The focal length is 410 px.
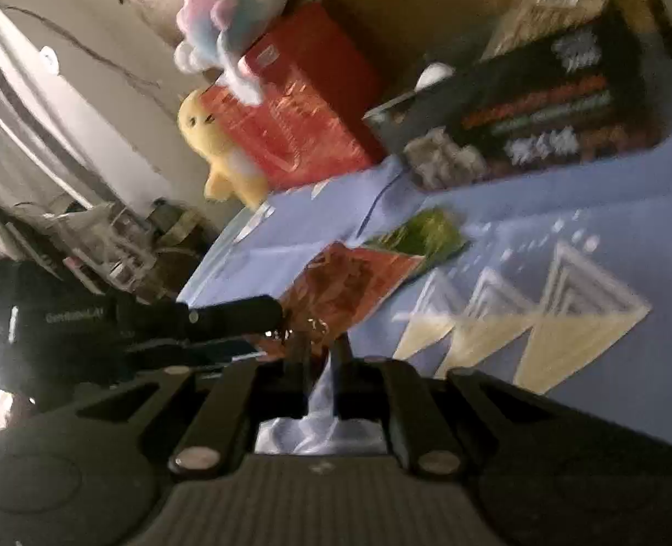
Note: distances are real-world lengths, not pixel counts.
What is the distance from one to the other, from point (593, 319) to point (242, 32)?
419mm

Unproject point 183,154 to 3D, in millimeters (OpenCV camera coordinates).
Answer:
(-316, -243, 781)

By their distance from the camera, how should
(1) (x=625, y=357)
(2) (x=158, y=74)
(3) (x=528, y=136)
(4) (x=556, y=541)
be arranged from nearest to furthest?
(4) (x=556, y=541) < (1) (x=625, y=357) < (3) (x=528, y=136) < (2) (x=158, y=74)

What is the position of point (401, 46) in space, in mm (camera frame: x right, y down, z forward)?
(82, -273, 437)

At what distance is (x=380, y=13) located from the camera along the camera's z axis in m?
0.411

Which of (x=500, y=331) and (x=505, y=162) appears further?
(x=505, y=162)

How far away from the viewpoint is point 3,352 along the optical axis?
0.557 feet

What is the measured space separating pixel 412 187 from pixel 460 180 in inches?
2.34

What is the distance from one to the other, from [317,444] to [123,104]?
781 millimetres

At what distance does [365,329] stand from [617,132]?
19.8 cm

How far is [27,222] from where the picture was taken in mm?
716

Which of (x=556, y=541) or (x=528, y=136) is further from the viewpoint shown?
(x=528, y=136)

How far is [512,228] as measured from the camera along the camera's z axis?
8.73 inches

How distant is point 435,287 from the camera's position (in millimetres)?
239

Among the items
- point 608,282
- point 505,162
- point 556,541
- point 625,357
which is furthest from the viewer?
point 505,162

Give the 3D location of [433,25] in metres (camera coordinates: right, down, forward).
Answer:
(0.113, -0.278, 0.393)

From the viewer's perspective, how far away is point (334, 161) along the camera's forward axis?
0.484 meters

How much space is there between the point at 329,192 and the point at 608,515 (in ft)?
1.468

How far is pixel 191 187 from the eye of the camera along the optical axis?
31.36 inches

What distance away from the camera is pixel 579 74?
0.171 m

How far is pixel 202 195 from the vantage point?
80.9 centimetres

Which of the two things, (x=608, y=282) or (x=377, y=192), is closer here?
(x=608, y=282)

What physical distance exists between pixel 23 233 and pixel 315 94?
0.730 meters
